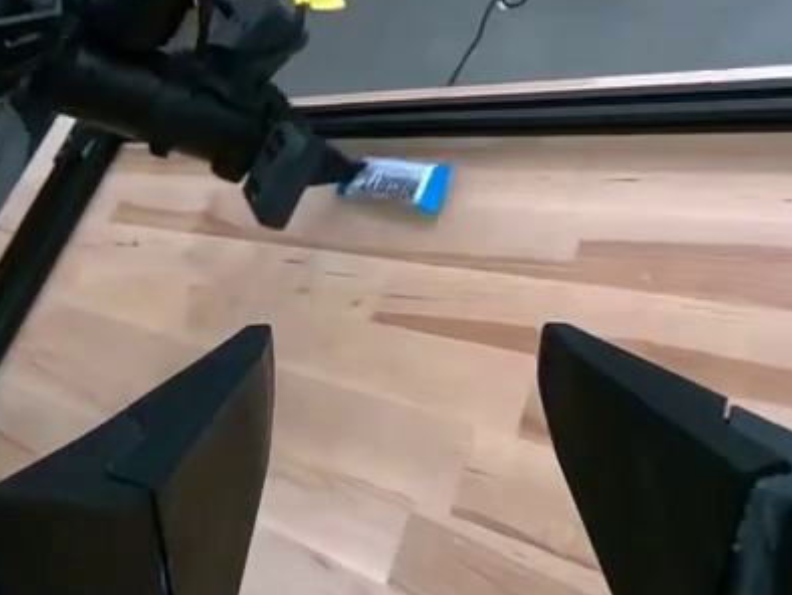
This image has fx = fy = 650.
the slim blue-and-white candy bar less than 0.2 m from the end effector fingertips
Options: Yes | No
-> No
